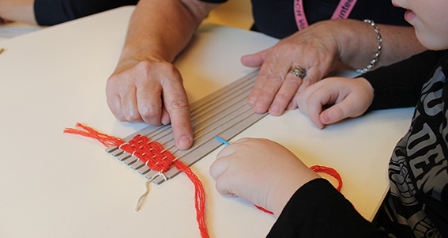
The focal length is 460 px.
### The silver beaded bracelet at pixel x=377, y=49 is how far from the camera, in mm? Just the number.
621

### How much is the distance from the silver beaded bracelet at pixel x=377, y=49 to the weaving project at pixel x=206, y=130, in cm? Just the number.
27

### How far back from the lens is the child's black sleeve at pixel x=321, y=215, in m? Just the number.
0.38

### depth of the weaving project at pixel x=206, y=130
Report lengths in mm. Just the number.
505

